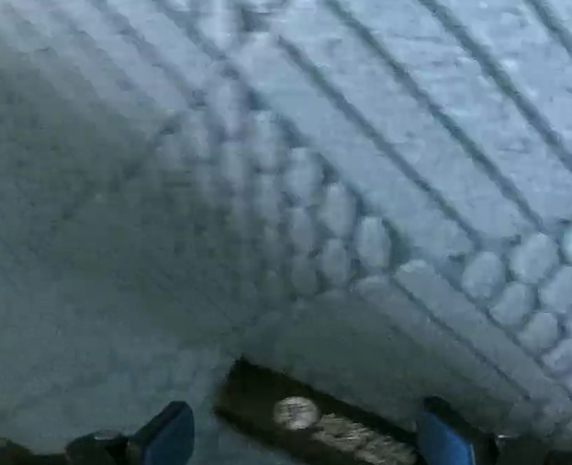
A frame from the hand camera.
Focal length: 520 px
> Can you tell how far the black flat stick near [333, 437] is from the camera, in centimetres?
~15.4 centimetres
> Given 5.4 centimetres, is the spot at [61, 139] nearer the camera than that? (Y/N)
N
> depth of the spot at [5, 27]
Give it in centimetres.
~11.3 centimetres
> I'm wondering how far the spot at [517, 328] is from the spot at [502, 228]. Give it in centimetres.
~2.9 centimetres
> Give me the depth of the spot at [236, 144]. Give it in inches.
~4.3 inches
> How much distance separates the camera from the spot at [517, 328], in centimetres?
~10.6 centimetres
